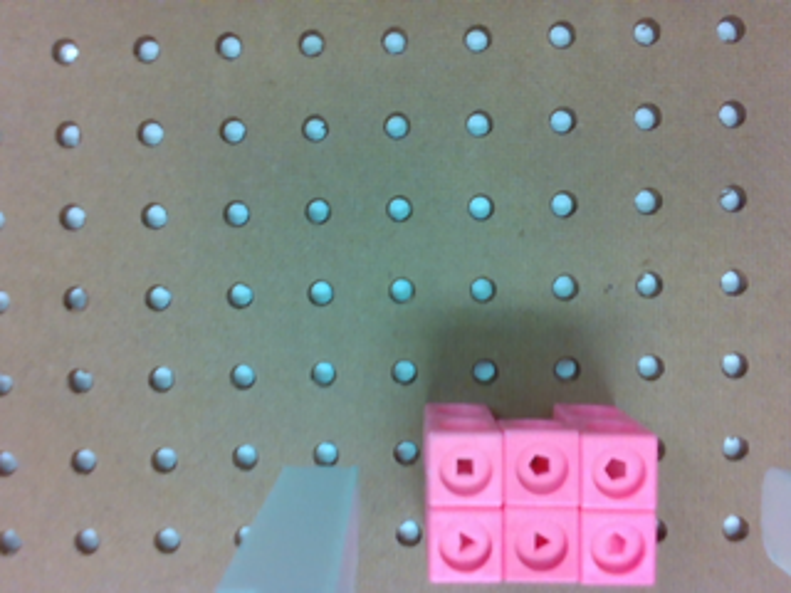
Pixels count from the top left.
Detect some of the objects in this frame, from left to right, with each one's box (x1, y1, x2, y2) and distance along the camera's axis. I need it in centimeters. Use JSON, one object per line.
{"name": "pink plastic block", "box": [423, 408, 502, 507], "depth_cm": 19.4}
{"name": "pink plastic block", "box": [425, 509, 502, 583], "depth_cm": 19.7}
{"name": "pink plastic block", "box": [499, 420, 581, 507], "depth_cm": 20.1}
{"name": "pink plastic block", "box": [504, 507, 578, 583], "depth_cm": 19.8}
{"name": "pink plastic block", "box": [554, 403, 633, 425], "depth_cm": 22.0}
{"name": "pink plastic block", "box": [578, 420, 658, 509], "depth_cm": 19.7}
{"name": "pink plastic block", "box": [581, 511, 658, 586], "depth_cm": 20.1}

